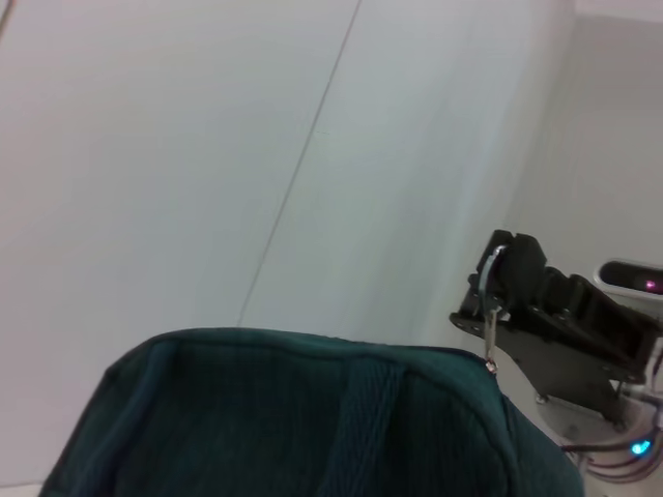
Give me the range from the camera to the spot at (277, 151). (in m) A rough figure will do. Return JSON.
Answer:
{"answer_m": 0.64}
How far from the camera would you say the spot at (538, 32) is (m)? A rough figure will do. Return JSON.
Answer:
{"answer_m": 1.22}
For the spot at (486, 41) and the spot at (502, 167), whose distance to the camera is larger? Return JSON.
Answer:
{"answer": "spot at (502, 167)"}
Which is closer to the camera if you compare the spot at (555, 257) and the spot at (17, 143)? Return JSON.
Answer:
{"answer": "spot at (17, 143)"}
